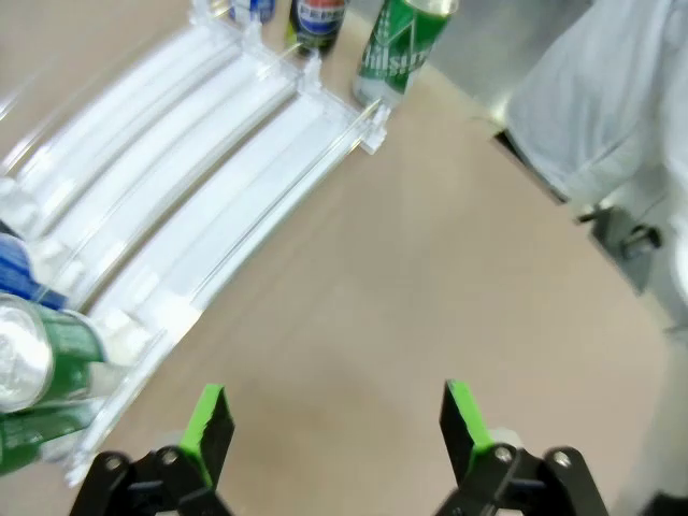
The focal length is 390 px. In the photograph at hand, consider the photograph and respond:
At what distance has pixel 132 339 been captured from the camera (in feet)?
0.809

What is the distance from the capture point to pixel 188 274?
0.274 m

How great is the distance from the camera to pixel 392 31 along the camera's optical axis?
25.3 centimetres

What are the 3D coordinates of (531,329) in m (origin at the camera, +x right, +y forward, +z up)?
(0.175, 0.336, -0.058)

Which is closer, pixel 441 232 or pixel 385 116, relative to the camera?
pixel 385 116

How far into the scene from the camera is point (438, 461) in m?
0.290

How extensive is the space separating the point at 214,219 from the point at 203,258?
0.031 metres

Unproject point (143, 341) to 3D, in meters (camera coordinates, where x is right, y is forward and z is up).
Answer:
(-0.144, 0.252, -0.053)

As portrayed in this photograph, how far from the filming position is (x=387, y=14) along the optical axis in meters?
0.244

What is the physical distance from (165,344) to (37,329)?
134mm

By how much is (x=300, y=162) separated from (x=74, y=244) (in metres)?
0.197

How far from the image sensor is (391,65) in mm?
286

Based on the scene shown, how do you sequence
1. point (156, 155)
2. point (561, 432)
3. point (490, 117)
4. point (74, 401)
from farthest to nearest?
point (490, 117)
point (561, 432)
point (156, 155)
point (74, 401)

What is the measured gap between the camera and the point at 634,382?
358 millimetres

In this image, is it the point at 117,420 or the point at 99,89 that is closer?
the point at 117,420

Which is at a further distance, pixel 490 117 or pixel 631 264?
pixel 490 117

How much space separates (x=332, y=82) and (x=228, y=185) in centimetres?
14.7

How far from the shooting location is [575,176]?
646 millimetres

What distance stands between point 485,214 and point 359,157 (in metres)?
0.129

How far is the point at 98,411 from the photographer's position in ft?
0.753

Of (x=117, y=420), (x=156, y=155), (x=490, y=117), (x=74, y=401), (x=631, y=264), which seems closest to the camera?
(x=74, y=401)

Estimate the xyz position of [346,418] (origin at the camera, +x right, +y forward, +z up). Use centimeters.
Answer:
(0.2, 28.3, -11.5)

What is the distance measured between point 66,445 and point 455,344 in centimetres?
30.6
